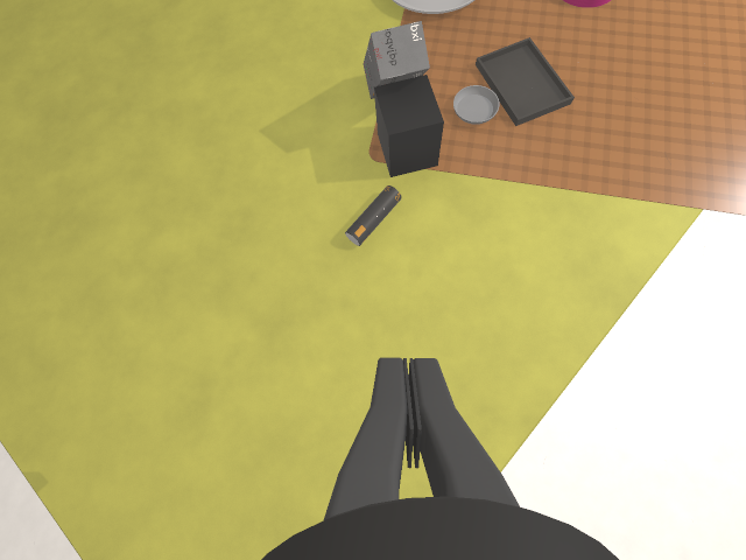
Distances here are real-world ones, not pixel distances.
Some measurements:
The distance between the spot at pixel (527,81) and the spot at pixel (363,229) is 27.4 cm.
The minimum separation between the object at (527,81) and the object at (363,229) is 16.1 cm.
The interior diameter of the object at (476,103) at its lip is 5.0 cm.
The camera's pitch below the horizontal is 71 deg.
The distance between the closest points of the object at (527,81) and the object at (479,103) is 0.5 cm.
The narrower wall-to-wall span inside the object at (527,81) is 6.6 cm.
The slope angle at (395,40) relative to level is 35 deg.
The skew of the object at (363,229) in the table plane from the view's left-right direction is 51 deg.
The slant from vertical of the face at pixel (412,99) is 90 deg.
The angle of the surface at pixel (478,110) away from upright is 90 deg.
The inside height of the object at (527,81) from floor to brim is 0.8 cm.
